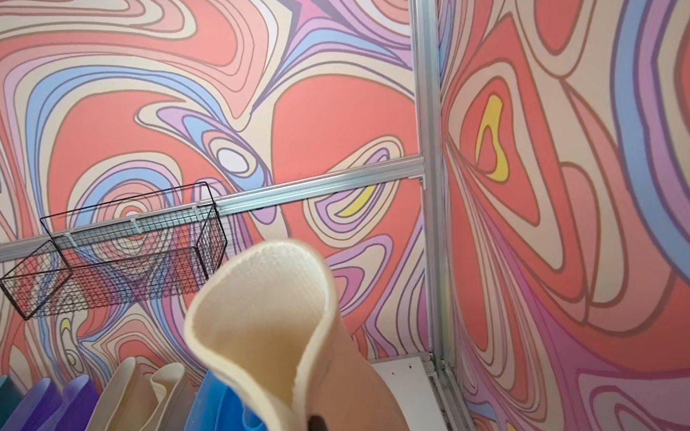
<question>Please report the distance between the lens and the spot at x=51, y=54. (in centimetres) Tell me briefly.</question>
<answer>56.5 cm from the camera.</answer>
<question>Please report the distance between the lens and the spot at x=518, y=60. (in centimetres) Tell me briefly.</question>
<answer>37.0 cm from the camera.</answer>
<question>Please report the distance between the lens and the spot at x=552, y=281. (in centimetres) Tell me briefly.</question>
<answer>37.4 cm from the camera.</answer>
<question>Please report the distance between the lens and the spot at x=445, y=304. (in centimetres) Tell me briefly.</question>
<answer>81.0 cm from the camera.</answer>
<question>Please report the distance between the lens and the spot at x=360, y=54. (in centimetres) Tell me briefly.</question>
<answer>62.7 cm from the camera.</answer>
<question>Please report the distance between the lens and the spot at x=614, y=414. (in centimetres) Tell me briefly.</question>
<answer>31.0 cm from the camera.</answer>
<question>What's the distance between the spot at x=445, y=304 and the spot at x=360, y=54 in centimetres? Tell me briefly.</question>
<answer>Around 51.9 cm.</answer>
